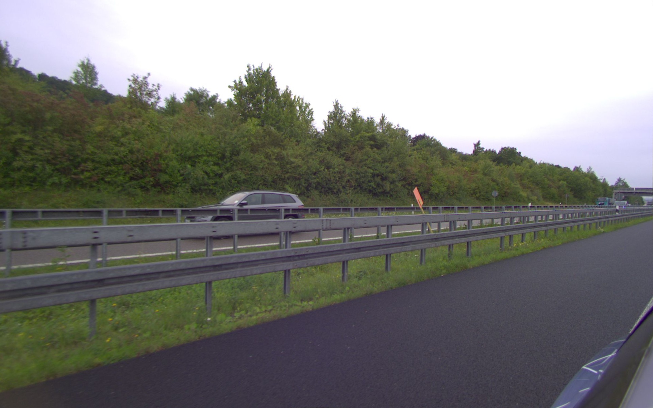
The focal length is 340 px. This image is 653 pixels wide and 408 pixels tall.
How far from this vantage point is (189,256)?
7.47 meters

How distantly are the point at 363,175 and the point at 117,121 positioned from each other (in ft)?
64.3

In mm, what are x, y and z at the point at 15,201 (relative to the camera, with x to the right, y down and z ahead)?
(-13879, 58, 15297)

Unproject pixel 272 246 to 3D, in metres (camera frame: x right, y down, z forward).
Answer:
(-1.37, 1.24, 9.38)

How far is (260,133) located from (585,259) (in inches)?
850

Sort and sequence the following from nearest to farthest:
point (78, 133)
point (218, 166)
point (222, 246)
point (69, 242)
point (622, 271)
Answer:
point (69, 242) < point (622, 271) < point (222, 246) < point (78, 133) < point (218, 166)

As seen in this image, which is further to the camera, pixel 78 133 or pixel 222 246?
pixel 78 133

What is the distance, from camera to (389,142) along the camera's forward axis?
3635 cm

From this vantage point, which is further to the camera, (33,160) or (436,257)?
(33,160)

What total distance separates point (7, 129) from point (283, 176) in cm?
1545

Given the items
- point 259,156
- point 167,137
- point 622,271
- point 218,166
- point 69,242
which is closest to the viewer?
point 69,242

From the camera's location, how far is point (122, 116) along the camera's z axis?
2028 cm

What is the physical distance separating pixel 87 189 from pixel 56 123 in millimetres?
3807

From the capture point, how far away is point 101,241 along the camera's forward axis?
145 inches

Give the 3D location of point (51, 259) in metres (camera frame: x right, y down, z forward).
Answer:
(-5.66, 1.21, 7.05)

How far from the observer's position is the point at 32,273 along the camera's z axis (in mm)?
5751

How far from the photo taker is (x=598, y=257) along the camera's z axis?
362 inches

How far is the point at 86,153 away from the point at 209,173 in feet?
22.3

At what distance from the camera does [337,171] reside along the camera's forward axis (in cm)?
2903

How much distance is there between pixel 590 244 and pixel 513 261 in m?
5.52

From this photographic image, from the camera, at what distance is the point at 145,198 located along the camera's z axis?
19.0 m

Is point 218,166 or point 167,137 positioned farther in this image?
point 218,166

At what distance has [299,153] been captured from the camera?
2815 centimetres
